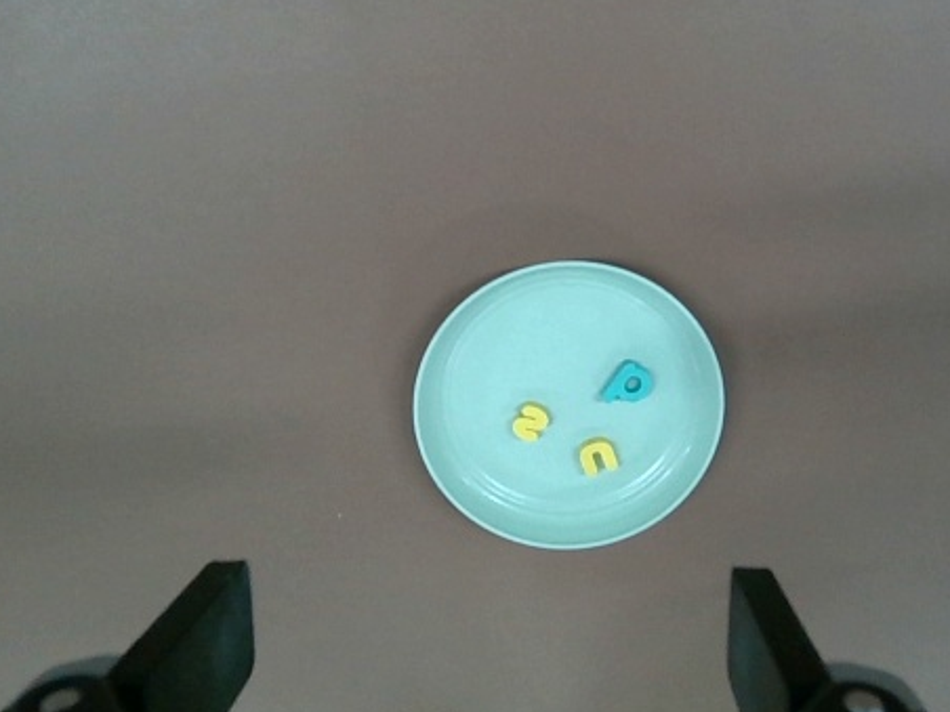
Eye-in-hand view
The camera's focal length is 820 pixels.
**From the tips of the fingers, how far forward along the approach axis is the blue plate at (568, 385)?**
Approx. 37.0 cm.

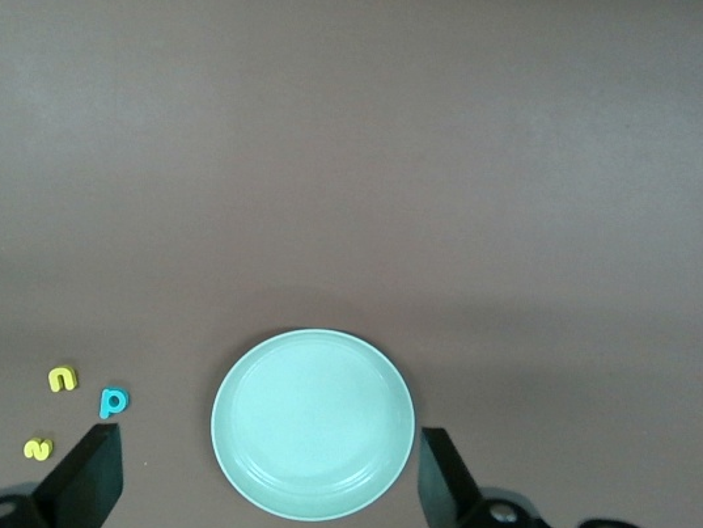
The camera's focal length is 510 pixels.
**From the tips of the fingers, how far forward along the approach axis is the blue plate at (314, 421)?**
Approx. 33.4 cm.

